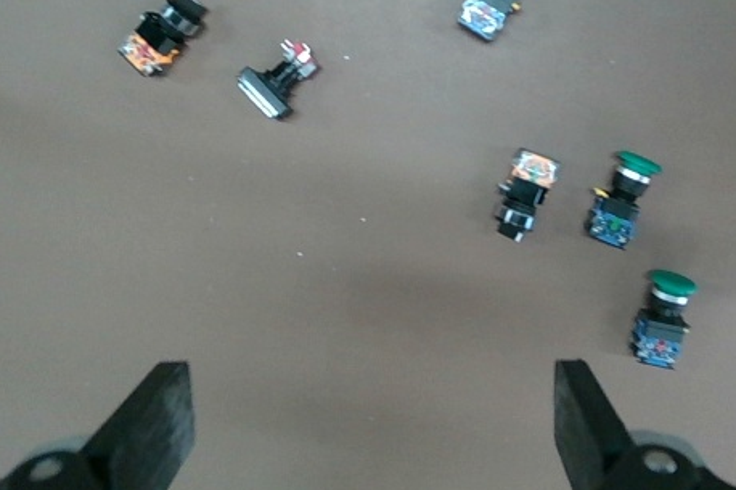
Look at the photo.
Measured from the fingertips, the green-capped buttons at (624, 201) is 41.1 centimetres away.
